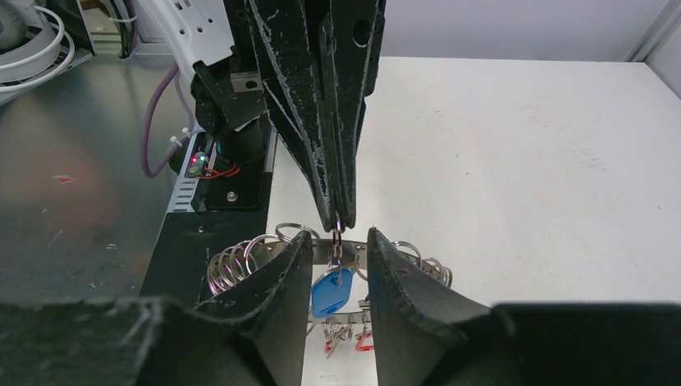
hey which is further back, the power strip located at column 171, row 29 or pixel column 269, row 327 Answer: the power strip located at column 171, row 29
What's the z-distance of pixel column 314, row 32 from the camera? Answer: 0.135 m
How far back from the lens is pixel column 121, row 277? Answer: 0.389 m
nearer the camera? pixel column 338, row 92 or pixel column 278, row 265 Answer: pixel column 278, row 265
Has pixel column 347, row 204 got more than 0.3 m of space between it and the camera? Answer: nope
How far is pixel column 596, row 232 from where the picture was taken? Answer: 0.444 m
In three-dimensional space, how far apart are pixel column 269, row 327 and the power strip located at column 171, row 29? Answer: 0.394 m
